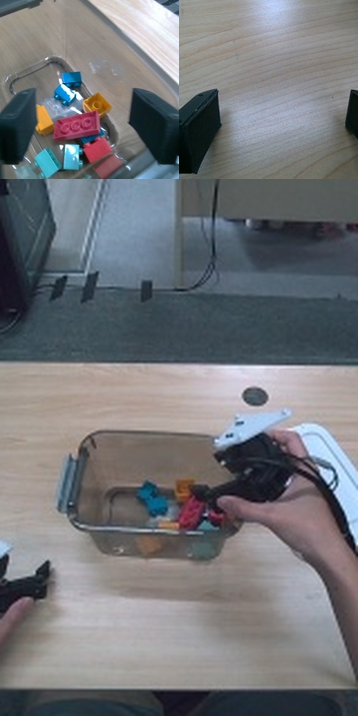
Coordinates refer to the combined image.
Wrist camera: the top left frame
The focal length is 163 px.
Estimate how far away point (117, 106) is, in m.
0.265
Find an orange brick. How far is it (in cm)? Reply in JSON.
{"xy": [96, 104], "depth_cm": 24.4}
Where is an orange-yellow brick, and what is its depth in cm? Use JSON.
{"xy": [43, 120], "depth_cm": 23.2}
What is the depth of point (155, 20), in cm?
36.4
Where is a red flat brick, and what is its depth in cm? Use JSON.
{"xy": [77, 125], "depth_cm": 22.1}
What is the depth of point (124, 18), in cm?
36.7
